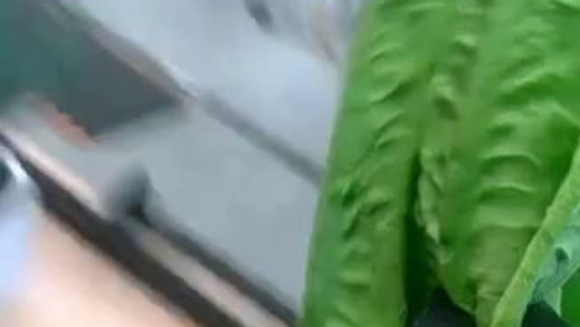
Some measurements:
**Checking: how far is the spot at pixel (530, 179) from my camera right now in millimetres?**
87 mm.

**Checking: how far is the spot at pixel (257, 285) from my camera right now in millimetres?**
551 mm.

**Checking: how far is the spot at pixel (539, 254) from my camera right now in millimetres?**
80 mm.

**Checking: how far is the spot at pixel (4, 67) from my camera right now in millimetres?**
384 mm.

